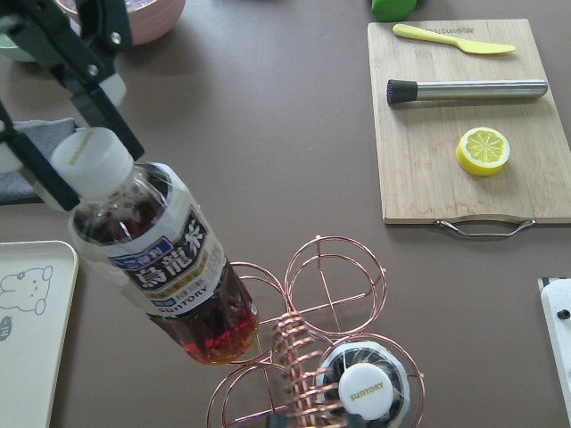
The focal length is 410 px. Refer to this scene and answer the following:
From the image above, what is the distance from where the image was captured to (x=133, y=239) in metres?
0.23

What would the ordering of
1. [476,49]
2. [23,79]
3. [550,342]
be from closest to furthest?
[550,342] < [476,49] < [23,79]

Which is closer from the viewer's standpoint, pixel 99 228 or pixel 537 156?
pixel 99 228

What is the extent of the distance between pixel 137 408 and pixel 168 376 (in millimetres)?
43

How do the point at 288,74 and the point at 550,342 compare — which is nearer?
the point at 550,342

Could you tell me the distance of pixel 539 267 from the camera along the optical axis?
1.564 feet

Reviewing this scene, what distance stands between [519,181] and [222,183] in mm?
374

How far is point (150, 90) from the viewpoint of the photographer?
619 millimetres

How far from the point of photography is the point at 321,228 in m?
0.51

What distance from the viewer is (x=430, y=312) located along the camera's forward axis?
0.46m

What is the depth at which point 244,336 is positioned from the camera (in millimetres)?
343

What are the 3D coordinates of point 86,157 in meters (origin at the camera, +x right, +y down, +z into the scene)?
(-0.099, -0.029, 0.206)

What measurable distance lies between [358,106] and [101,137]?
0.44 meters

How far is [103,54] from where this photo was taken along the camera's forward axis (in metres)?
0.21

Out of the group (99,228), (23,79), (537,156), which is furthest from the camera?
(23,79)

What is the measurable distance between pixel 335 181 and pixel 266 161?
0.10 metres

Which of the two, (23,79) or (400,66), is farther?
(23,79)

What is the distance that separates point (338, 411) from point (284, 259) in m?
0.21

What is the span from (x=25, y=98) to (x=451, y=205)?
0.63 m

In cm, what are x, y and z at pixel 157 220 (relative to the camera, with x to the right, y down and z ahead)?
(-7.0, 0.2, 22.7)

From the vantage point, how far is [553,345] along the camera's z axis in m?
0.44

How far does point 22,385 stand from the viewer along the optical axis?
45.0 cm

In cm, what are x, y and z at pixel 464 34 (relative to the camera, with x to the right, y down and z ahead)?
(26.7, -27.2, 61.9)
